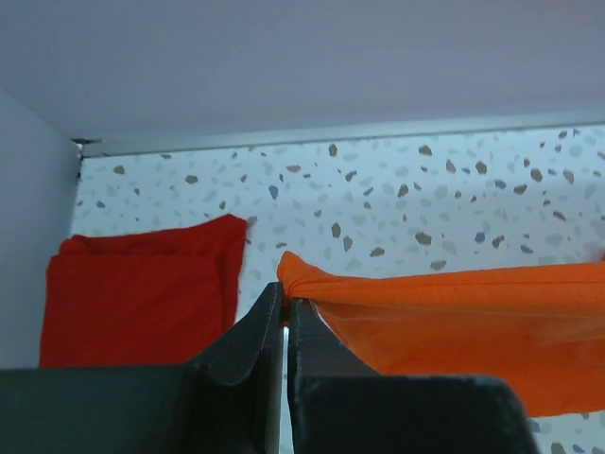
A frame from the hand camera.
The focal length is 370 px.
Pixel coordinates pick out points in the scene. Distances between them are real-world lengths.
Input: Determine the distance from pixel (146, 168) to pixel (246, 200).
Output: 16.3 cm.
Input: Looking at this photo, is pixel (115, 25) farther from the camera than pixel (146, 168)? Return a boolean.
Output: False
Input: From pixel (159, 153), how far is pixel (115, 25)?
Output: 19.7 cm.
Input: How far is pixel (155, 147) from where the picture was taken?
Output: 55.7 cm.
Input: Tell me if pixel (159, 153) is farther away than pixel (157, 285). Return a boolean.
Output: True
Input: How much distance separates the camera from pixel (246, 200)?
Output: 51.3 cm.
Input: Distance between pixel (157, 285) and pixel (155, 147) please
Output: 22.3 cm.
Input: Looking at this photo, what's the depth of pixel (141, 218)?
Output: 51.9 cm.
